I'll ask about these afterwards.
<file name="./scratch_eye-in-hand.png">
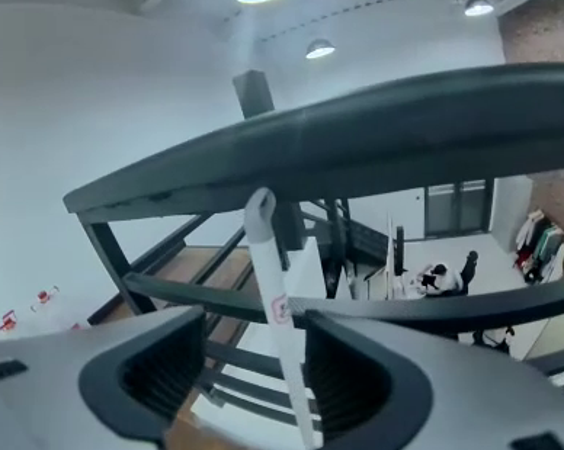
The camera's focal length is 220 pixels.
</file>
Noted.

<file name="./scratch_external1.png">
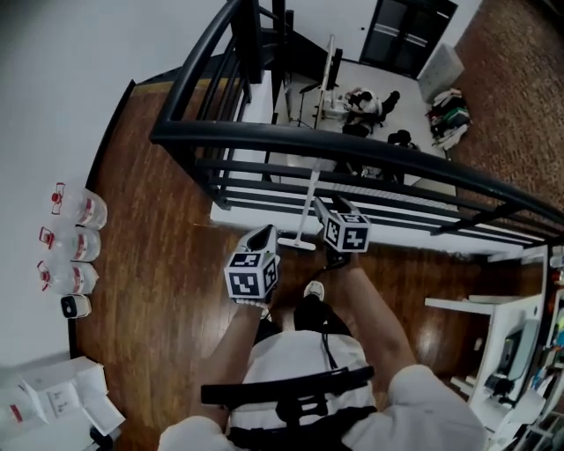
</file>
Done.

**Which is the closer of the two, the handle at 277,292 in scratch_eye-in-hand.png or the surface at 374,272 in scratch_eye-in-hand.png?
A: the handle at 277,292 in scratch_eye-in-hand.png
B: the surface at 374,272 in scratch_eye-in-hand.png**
A

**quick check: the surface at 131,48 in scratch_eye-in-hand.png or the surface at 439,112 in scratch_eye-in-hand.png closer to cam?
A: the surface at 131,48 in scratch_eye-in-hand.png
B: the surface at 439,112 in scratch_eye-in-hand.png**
B

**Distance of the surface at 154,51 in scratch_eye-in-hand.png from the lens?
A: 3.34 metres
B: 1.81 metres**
B

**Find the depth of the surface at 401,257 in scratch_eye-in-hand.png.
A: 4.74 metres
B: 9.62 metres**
A

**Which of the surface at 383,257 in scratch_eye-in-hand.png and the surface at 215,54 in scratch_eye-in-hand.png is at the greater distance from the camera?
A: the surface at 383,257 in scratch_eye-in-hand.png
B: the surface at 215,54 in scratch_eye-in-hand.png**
A

